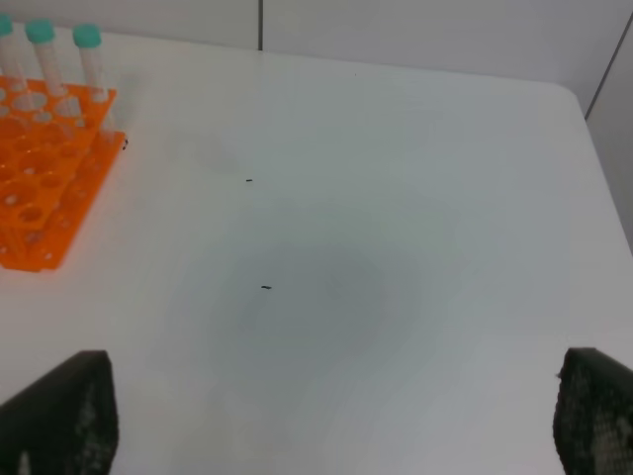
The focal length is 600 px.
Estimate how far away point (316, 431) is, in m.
0.392
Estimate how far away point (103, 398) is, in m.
0.113
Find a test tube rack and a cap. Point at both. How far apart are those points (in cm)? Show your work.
Test tube rack: pixel (57, 157), depth ≈ 47.6 cm
Cap: pixel (86, 35), depth ≈ 48.2 cm
Gap across the image ≈ 10.0 cm
Depth gap = 48.2 − 47.6 = 0.6 cm
Total distance = √(gap across the image² + depth gap²) = √(10.0² + 0.6²) = 10.0 cm
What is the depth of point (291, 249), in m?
0.498
